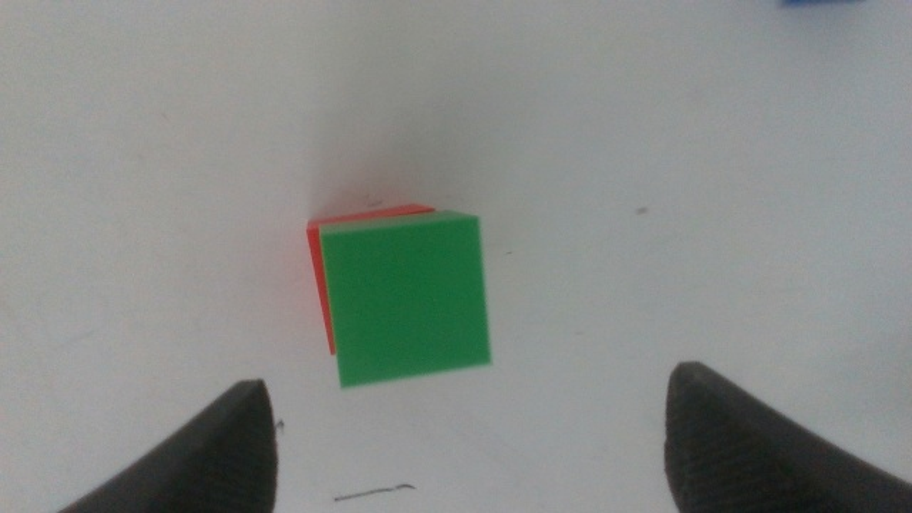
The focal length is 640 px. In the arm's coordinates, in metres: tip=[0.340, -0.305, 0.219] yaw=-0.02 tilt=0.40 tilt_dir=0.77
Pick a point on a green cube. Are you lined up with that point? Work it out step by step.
Green cube: at (408, 297)
Spot straight below the gripper: (404, 348)
Offset right in the image ≈ 0.001 m
Offset up in the image ≈ 0.015 m
Image right, in the arm's axes = (cos(yaw), sin(yaw)) = (cos(-0.02), sin(-0.02)) = (1.000, -0.020)
Image up, in the arm's axes = (-sin(yaw), cos(yaw)) = (0.020, 1.000)
Move = offset right * image right + offset up * image up = 0.001 * (1.000, -0.020) + 0.015 * (0.020, 1.000) = (0.001, 0.015) m
Goal = tip + move = (0.340, -0.305) + (0.001, 0.015) = (0.341, -0.290) m
Length of the move = sqrt(0.001^2 + 0.015^2) = 0.015 m
Lined up (within 0.02 m)? 0.015 < 0.02, so yes
